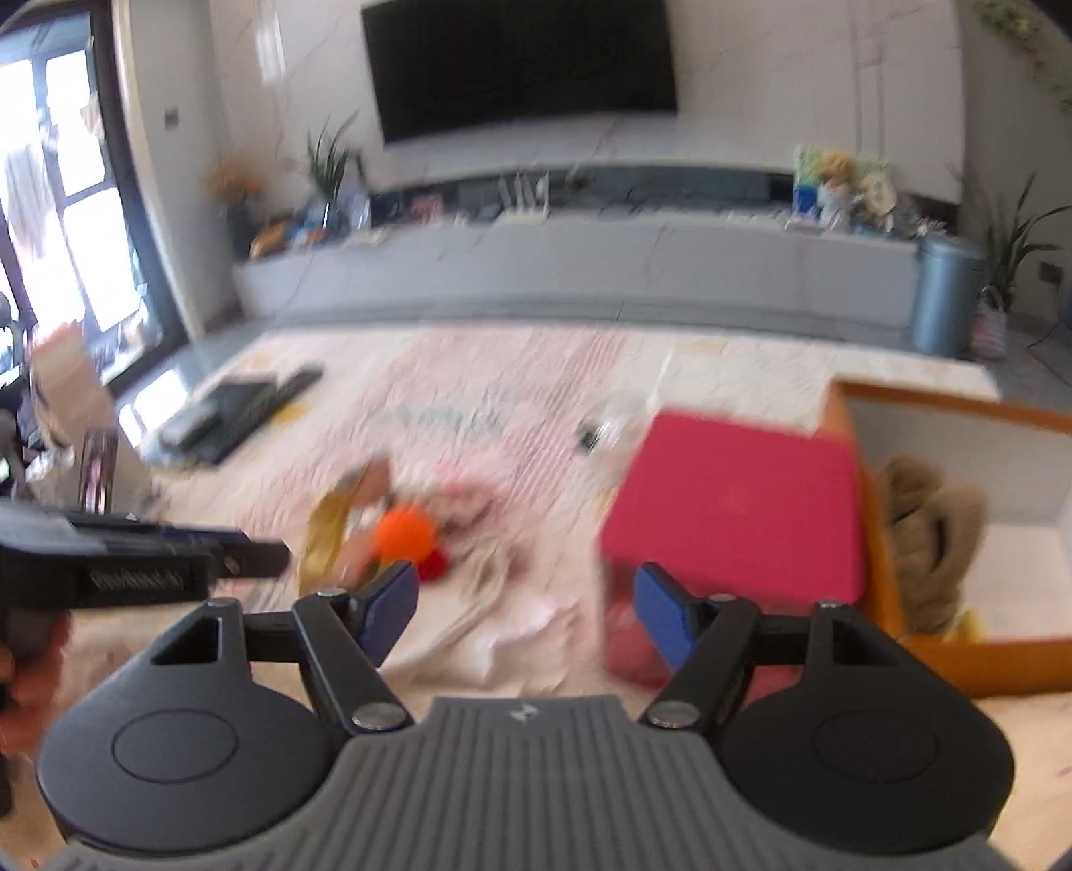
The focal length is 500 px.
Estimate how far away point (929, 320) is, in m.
1.193
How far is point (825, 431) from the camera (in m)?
0.294
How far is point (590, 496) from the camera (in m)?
0.395
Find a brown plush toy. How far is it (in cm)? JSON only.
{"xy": [936, 521], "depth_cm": 21.1}
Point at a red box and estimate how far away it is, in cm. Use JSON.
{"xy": [750, 512], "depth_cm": 20.8}
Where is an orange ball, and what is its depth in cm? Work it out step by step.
Location: (403, 533)
Endpoints: (373, 536), (436, 533)
Size in pixels = sqrt((436 - 373)^2 + (536 - 533)^2) = 63 px
Real size: about 4.1 cm
Depth = focal length * real size / size in pixels = 500 * 4.1 / 63 = 32.5 cm
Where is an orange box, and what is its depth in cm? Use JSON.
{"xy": [917, 419], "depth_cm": 27.7}
